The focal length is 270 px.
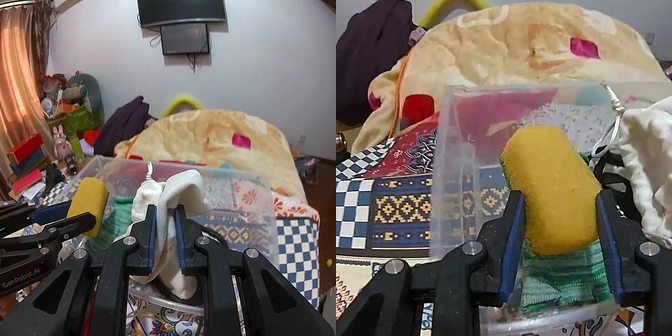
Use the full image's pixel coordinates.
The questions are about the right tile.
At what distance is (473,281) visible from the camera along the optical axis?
7.6 centimetres

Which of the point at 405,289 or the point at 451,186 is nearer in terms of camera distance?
the point at 405,289

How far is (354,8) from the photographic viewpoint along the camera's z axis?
1130 mm

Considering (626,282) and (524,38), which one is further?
(524,38)

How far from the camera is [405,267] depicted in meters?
0.08

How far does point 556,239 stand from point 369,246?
0.16 meters

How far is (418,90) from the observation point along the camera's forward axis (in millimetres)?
540

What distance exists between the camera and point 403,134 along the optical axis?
38.7 cm

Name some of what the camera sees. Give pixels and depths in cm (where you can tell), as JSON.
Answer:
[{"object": "green knitted cloth", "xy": [561, 276], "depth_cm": 14.8}, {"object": "yellow sponge", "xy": [553, 194], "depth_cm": 11.4}, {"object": "peach blanket", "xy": [544, 47], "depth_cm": 61.0}, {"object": "clear plastic box", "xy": [452, 164]}, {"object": "patterned quilt", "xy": [346, 211], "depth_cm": 21.1}]

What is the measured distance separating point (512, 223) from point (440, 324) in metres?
0.05

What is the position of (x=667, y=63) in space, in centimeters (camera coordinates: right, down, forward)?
(95.7, -61.3, 126.3)

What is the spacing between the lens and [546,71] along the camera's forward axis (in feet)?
1.85

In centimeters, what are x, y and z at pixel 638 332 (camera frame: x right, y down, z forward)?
(8.2, 11.8, 14.0)

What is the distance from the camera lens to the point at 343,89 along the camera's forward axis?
600 millimetres

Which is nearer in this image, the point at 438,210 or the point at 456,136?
the point at 438,210

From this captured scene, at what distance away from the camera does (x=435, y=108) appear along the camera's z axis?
52.2 centimetres

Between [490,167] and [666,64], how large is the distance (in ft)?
5.00

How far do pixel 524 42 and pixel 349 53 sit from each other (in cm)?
49.7
